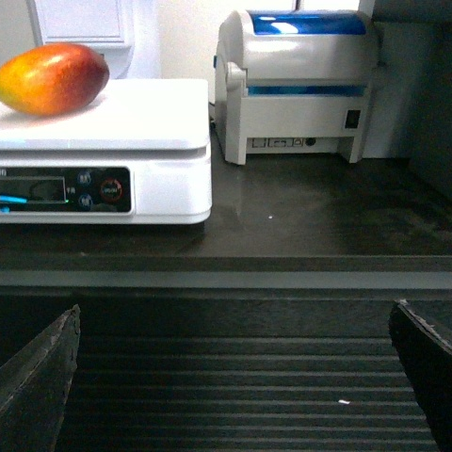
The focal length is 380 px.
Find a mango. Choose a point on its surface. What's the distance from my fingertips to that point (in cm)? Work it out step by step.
Where the fingertips would meet: pixel (229, 322), depth ~ 10.1 cm
Mango: pixel (53, 79), depth ~ 31.5 cm
Ahead = object depth - fingertip depth = 31.5 - 10.1 = 21.4 cm
Right of the fingertips ~ -12.6 cm
Down from the fingertips ~ -15.2 cm
Total distance = sqrt(ahead**2 + right**2 + down**2) = sqrt(21.4**2 + (-12.6)**2 + (-15.2)**2) = 29.1 cm
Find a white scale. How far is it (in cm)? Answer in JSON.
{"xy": [126, 159], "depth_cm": 29.4}
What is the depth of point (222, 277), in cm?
31.8
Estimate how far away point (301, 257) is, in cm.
30.8
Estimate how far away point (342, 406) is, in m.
0.387
